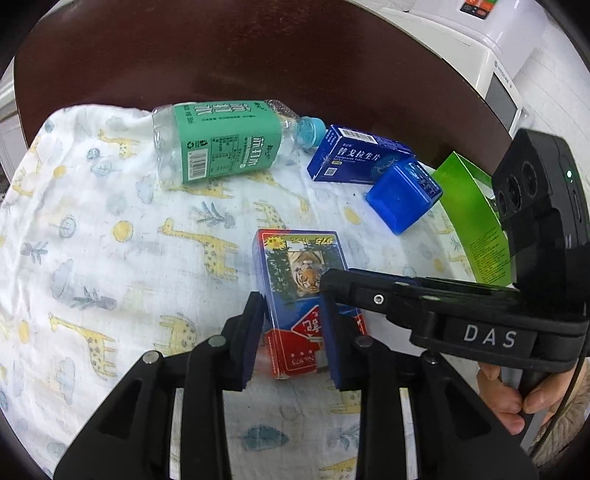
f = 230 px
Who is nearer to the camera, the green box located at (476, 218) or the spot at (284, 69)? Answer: Closer: the spot at (284, 69)
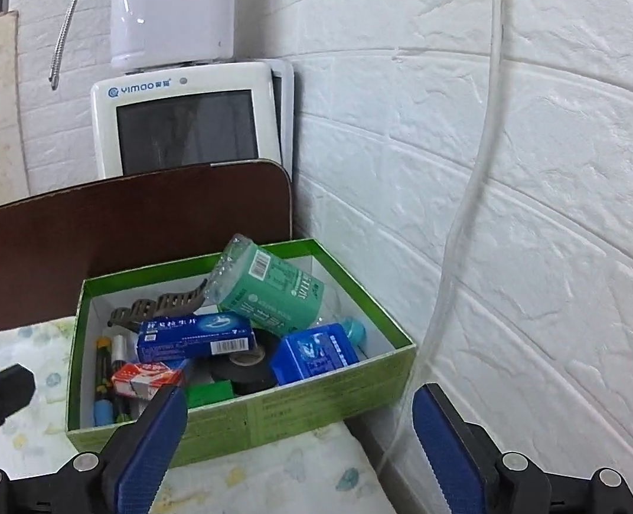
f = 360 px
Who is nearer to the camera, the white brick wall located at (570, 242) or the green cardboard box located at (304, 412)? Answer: Closer: the white brick wall
